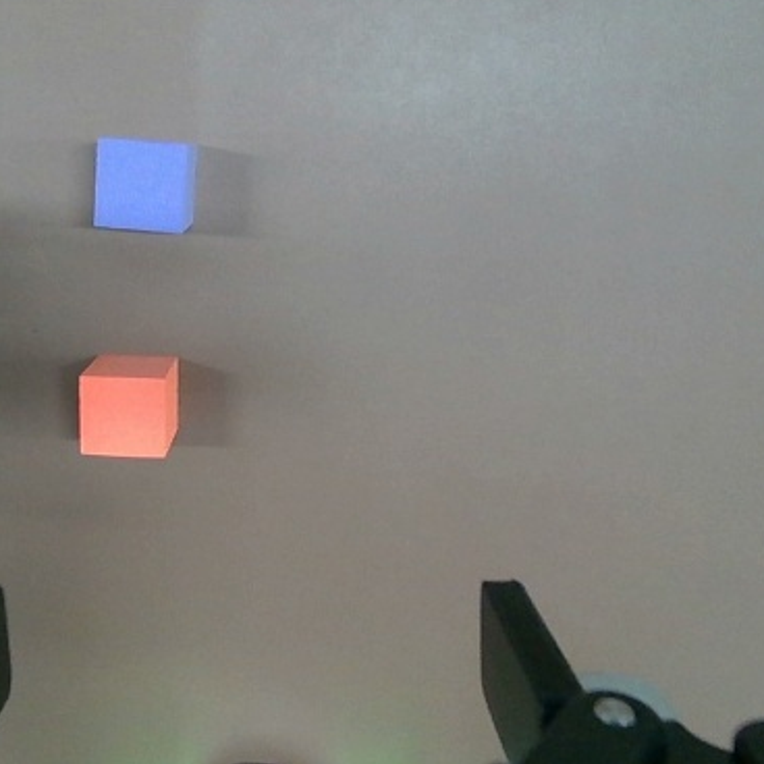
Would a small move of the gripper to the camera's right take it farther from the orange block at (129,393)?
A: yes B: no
A
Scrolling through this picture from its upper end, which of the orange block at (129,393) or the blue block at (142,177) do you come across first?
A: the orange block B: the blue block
B
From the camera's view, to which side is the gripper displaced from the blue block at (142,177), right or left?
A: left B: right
B
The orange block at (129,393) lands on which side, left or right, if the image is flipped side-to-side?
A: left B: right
B
